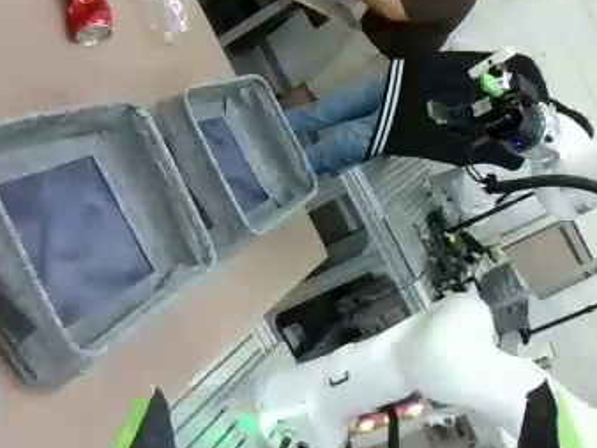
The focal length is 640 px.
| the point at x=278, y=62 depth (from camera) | 3.922 metres |
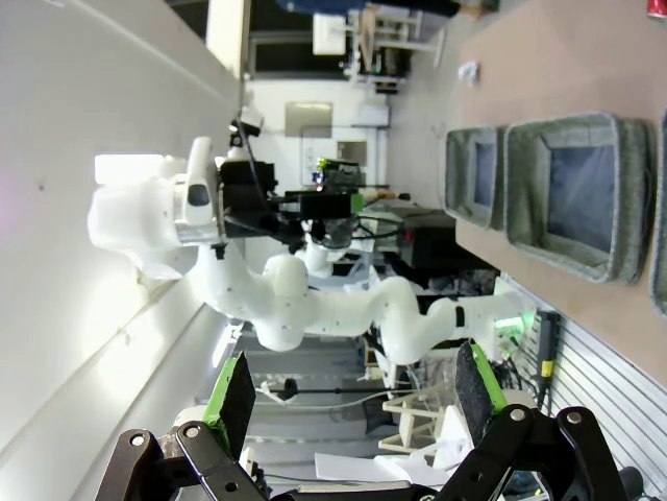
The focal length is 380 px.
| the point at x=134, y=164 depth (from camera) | 2.660 metres |
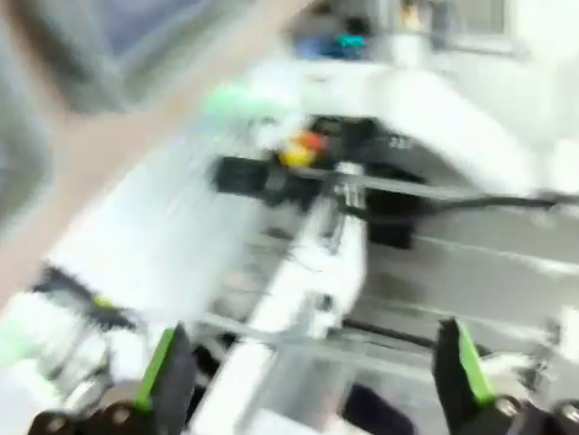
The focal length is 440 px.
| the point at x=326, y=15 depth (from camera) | 1.947 metres |
